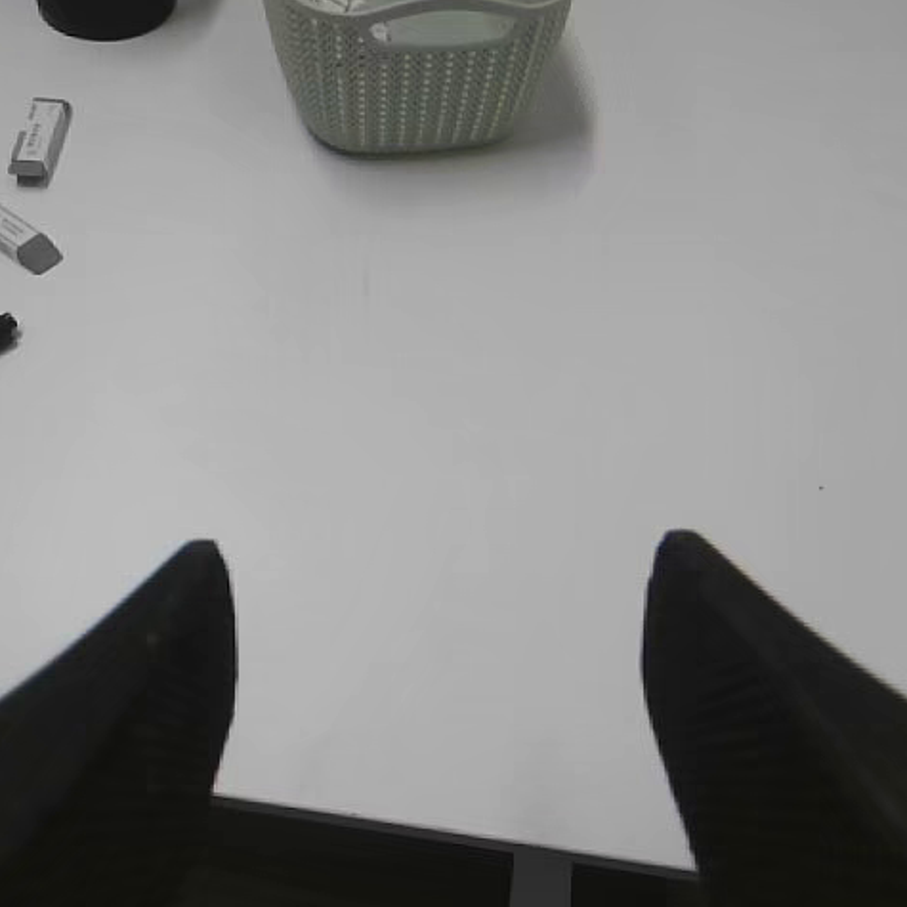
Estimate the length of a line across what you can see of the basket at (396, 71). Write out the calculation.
True size ≈ 12.8 cm
Edge pixels: (283, 72), (541, 72)
Size in the image = 541 - 283 = 258 px
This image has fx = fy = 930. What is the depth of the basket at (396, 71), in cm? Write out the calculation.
Depth = focal length × true size / size in the image = 930 × 12.8 / 258 = 46.1 cm
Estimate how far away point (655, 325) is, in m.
0.444
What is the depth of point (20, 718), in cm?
7.9
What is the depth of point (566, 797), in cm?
32.0
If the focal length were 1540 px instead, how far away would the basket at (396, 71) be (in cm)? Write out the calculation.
Depth = focal length × true size / size in the image = 1540 × 12.8 / 258 = 76.4 cm
